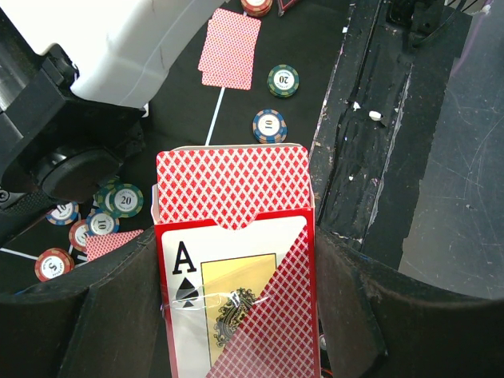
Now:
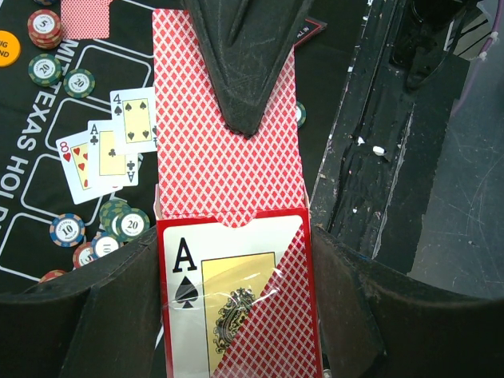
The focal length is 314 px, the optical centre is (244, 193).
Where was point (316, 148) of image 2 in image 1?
[311, 115]
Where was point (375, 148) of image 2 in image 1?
[371, 113]
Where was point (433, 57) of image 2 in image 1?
[433, 13]
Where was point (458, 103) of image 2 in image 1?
[458, 62]
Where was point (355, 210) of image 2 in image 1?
[351, 178]
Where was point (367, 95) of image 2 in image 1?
[362, 57]
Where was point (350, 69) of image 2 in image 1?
[344, 29]
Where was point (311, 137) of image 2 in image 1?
[305, 103]
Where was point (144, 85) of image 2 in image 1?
hidden
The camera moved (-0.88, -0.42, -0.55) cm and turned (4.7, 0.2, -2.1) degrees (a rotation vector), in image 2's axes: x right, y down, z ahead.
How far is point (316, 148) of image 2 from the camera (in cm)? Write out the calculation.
Match in image 1: (311, 115)
Lens distortion: small
Corrected for the turn = (311, 115) rotated by (-4.7, -0.2, 2.1) degrees = (311, 144)
Disparity in x = 311 - 316 = -5 px, too small to triangulate
Estimated depth ≈ 42.4 cm
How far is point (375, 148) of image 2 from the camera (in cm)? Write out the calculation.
Match in image 1: (371, 113)
Lens distortion: small
Corrected for the turn = (371, 113) rotated by (-4.7, -0.2, 2.1) degrees = (370, 145)
Disparity in x = 370 - 375 = -5 px, too small to triangulate
Estimated depth ≈ 43.3 cm
